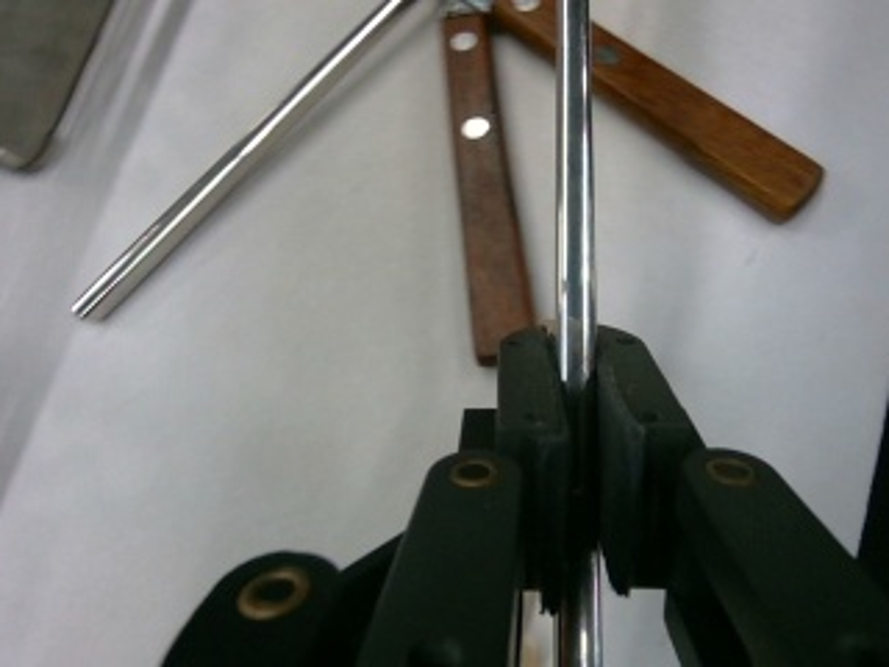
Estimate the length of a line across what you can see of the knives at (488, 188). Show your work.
True size ~ 1.3 cm
Edges: (459, 191), (509, 186)
Size in the image = sqrt((509 - 459)**2 + (191 - 186)**2) = 50 px
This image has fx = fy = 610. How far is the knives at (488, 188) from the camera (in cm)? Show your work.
Distance from the camera = focal length * true size / size in the image = 610 * 1.3 / 50 = 15.9 cm
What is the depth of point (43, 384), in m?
0.169
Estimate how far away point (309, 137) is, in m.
0.174
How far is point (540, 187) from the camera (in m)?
0.160
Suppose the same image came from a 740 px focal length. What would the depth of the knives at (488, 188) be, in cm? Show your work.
Distance from the camera = focal length * true size / size in the image = 740 * 1.3 / 50 = 19.2 cm
